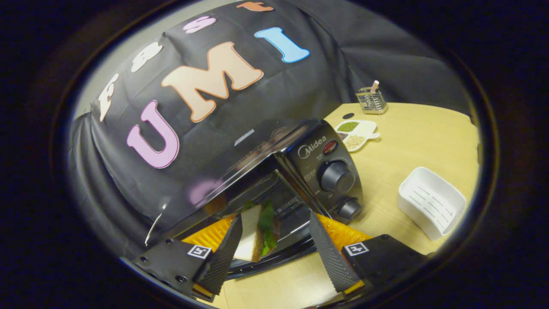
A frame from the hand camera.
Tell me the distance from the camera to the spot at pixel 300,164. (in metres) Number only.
0.115

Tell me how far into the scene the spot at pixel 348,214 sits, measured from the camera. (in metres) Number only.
0.150

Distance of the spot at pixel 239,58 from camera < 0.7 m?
Yes

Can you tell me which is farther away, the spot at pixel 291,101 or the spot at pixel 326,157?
spot at pixel 291,101

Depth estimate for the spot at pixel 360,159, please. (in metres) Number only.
0.295

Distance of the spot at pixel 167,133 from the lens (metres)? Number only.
0.446

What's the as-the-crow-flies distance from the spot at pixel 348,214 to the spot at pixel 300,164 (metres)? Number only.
0.109

